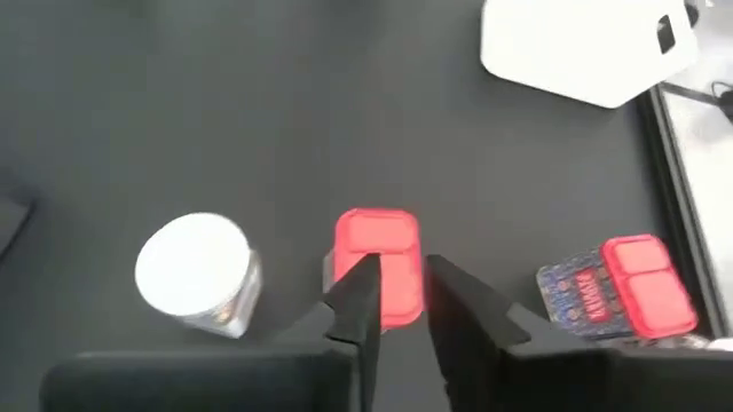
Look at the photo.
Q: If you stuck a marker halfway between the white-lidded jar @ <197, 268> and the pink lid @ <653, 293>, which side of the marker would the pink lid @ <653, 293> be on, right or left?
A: Right
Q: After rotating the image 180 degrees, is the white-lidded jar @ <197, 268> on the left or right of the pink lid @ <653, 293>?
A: Right
